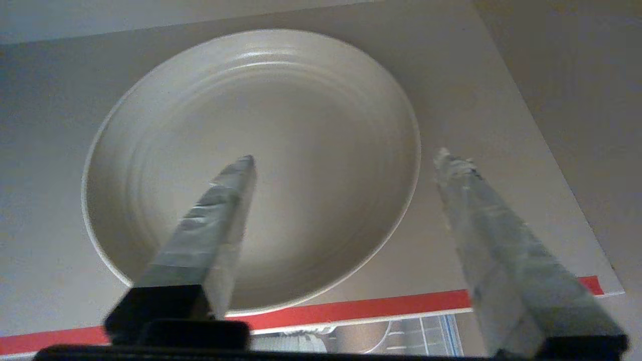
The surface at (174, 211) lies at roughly 21.1 cm from the camera.
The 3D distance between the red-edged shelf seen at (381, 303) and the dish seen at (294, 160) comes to 11.0 cm.
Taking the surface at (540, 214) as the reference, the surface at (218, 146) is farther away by 4.1 cm.
